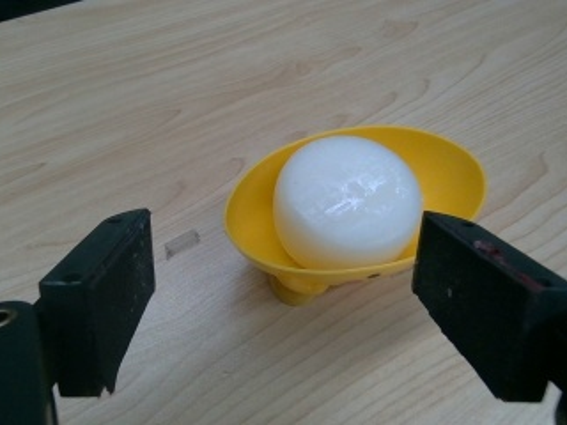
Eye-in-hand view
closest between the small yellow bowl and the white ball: The white ball
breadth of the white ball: 6.4 centimeters
